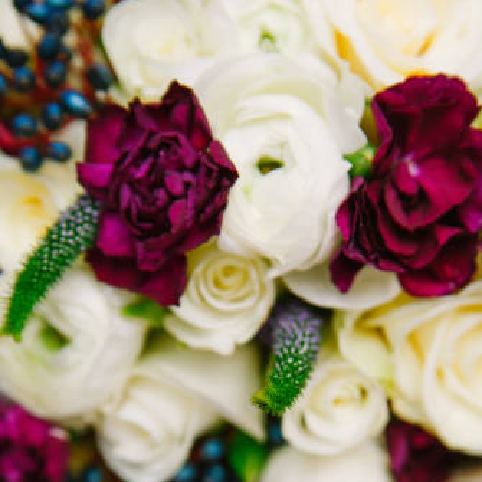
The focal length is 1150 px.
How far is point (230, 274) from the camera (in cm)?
27.5
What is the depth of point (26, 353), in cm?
28.0
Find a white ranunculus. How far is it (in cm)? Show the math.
Position in the image: (282, 154)
Edges: (268, 53), (294, 266)
Apparent size = √((294 - 268)² + (266 - 53)²) = 215 px
Real size ≈ 4.8 cm
Depth = focal length × real size / apparent size = 1150 × 4.8 / 215 = 25.7 cm
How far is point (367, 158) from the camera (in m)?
0.258
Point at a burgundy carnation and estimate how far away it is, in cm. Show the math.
Position in the image: (153, 192)
Edges: (144, 292), (173, 85)
Apparent size = √((173 - 144)² + (292 - 85)²) = 209 px
Real size ≈ 4.7 cm
Depth = focal length × real size / apparent size = 1150 × 4.7 / 209 = 25.9 cm
